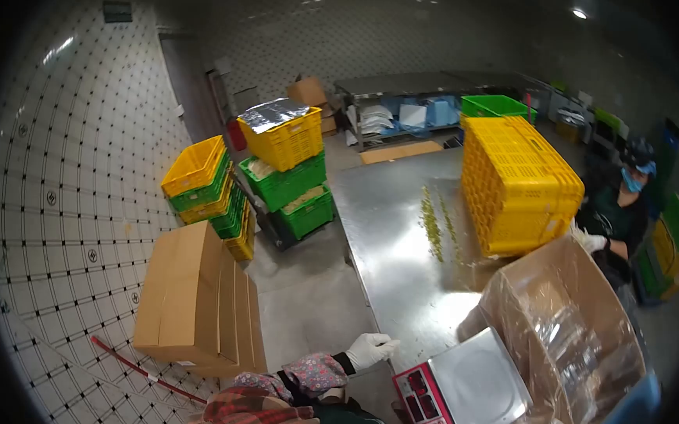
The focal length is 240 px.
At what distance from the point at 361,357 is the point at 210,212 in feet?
4.891

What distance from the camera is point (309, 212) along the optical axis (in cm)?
178.8

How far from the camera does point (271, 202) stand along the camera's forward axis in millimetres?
1669

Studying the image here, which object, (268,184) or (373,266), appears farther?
(268,184)

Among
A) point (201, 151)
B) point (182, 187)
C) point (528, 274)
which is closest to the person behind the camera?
point (528, 274)

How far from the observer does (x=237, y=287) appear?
1.375m

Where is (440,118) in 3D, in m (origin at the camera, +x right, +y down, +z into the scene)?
(1.493, -1.390, 3.155)

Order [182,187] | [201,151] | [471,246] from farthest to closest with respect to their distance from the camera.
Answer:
[201,151] > [182,187] > [471,246]

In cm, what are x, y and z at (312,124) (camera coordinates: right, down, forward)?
(-17.2, -55.1, 145.0)

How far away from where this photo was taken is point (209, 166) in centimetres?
144.2

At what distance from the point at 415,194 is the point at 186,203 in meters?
1.486

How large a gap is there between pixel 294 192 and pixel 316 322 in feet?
3.079

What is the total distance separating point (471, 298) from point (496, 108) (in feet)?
5.352

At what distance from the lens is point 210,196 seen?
4.913ft

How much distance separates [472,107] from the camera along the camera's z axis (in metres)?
1.464

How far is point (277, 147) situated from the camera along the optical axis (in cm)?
135.8

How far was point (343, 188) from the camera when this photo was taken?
1217 millimetres

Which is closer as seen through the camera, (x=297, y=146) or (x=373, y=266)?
(x=373, y=266)

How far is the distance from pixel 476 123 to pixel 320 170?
119.7 cm

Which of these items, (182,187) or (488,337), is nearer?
(488,337)

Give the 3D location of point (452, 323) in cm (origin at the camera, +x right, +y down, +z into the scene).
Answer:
(35.9, 35.6, 64.6)

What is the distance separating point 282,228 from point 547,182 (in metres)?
1.694

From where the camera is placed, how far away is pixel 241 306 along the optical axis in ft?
4.351
